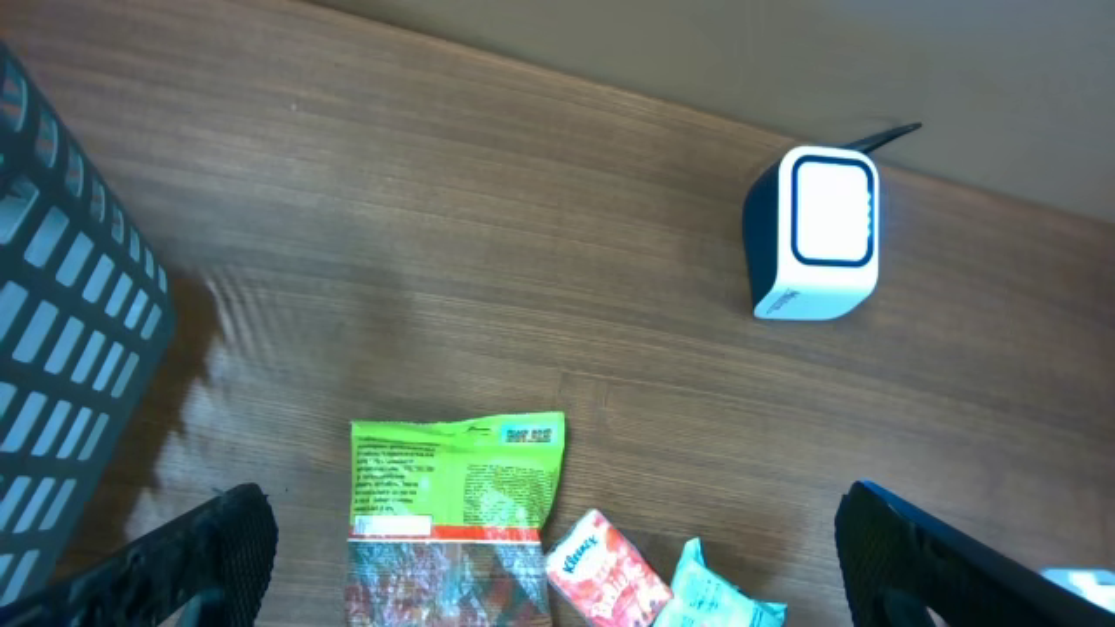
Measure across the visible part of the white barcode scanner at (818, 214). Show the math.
Real size ≈ 10.4 cm
Edge pixels: (748, 195), (879, 232)
Apparent size = √((879 - 748)² + (232 - 195)²) = 136 px
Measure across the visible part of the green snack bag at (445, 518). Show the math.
Real size ≈ 12.1 cm
Edge pixels: (350, 517), (543, 520)
Apparent size = √((543 - 350)² + (520 - 517)²) = 193 px
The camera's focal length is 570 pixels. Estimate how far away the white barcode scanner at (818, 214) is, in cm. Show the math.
Distance from the camera = focal length · real size / apparent size = 570 · 10.4 / 136 = 43.6 cm
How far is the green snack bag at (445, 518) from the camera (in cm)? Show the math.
Distance from the camera = focal length · real size / apparent size = 570 · 12.1 / 193 = 35.7 cm
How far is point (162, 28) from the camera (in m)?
0.465
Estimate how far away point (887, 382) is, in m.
0.482
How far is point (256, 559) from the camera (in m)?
0.091
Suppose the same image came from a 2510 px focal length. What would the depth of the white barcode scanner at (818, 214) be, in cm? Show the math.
Distance from the camera = focal length · real size / apparent size = 2510 · 10.4 / 136 = 191.9 cm
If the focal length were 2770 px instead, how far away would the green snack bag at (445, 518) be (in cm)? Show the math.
Distance from the camera = focal length · real size / apparent size = 2770 · 12.1 / 193 = 173.7 cm
